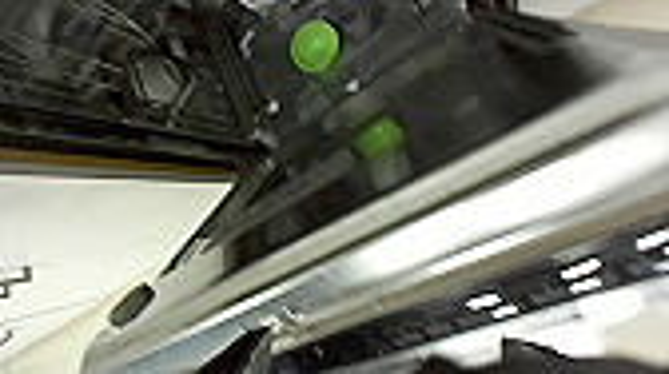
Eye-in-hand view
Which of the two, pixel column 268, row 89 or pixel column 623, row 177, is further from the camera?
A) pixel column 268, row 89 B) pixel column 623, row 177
A
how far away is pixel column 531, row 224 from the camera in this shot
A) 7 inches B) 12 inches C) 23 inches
A
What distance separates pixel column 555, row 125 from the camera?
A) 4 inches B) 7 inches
B
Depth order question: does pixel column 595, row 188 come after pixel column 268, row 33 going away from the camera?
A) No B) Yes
A
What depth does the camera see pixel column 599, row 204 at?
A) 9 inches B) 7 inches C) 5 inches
B
